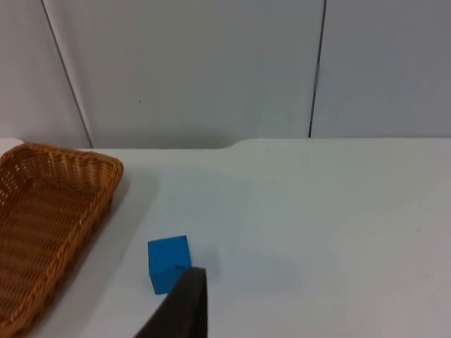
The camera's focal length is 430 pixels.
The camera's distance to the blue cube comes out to 52.1 centimeters.
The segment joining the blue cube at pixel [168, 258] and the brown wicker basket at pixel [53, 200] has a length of 24.4 centimeters.
